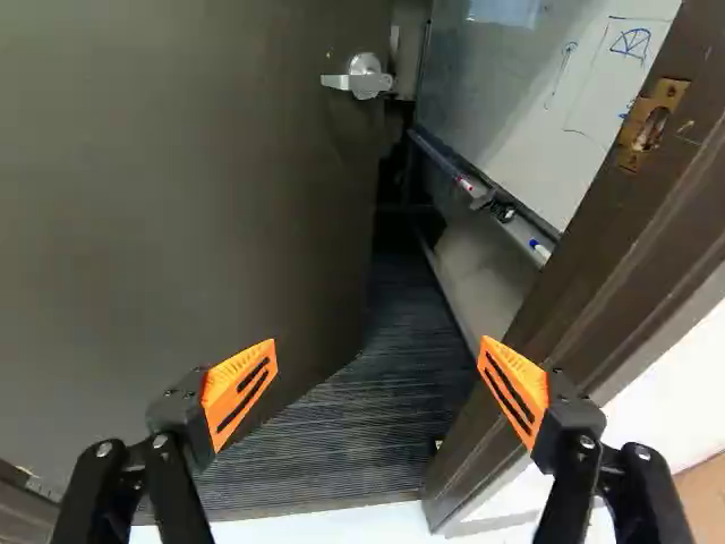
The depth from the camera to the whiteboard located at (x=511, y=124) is 0.866 metres.
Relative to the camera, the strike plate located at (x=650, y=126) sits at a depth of 0.217 metres.
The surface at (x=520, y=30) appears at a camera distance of 0.813 metres.
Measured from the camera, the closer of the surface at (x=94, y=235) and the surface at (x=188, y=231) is the surface at (x=94, y=235).
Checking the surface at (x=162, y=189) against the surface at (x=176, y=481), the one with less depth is the surface at (x=176, y=481).
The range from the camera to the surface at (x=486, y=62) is 1.003 metres.
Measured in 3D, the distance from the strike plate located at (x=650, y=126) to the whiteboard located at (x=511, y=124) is 0.785 metres.
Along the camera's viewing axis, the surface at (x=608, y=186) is 0.257 metres out.
